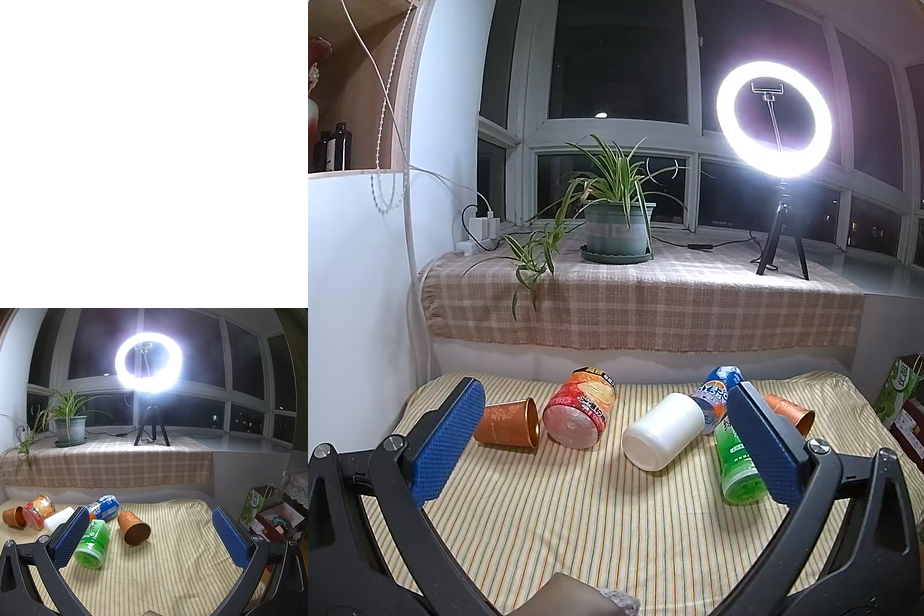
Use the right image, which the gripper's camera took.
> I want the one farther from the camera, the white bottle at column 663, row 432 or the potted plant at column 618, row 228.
I'd go with the potted plant.
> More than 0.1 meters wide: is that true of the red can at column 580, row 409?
no
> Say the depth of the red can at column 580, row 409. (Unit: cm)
Depth: 34 centimeters.
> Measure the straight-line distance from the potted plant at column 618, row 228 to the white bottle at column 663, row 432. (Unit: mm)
Looks like 366 millimeters.
